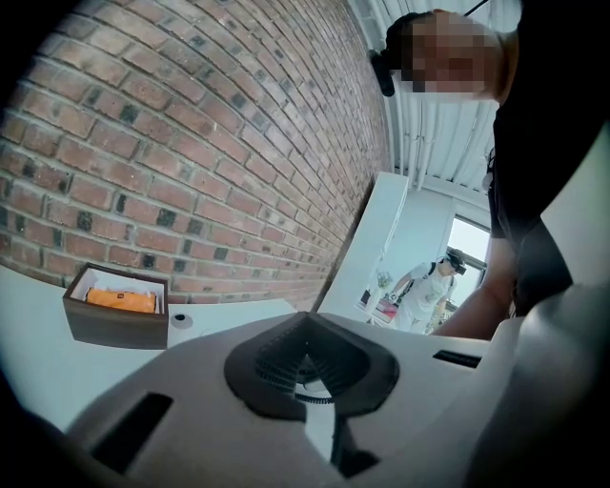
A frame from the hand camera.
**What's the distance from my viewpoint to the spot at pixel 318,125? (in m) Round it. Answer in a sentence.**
From the viewpoint of this photo, the spot at pixel 318,125 is 0.52 metres away.

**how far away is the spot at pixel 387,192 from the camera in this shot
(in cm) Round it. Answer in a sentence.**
The spot at pixel 387,192 is at a depth of 110 centimetres.

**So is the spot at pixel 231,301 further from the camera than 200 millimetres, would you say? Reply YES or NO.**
YES

